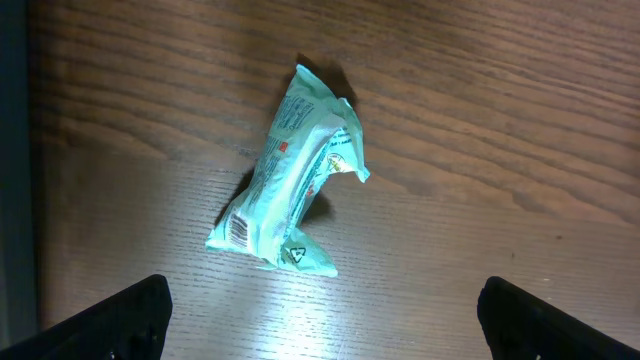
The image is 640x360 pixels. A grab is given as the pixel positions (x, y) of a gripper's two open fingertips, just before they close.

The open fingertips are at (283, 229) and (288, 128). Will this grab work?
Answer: No

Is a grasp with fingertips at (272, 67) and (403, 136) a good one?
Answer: No

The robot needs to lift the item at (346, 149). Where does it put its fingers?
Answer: [[238, 156], [330, 203]]

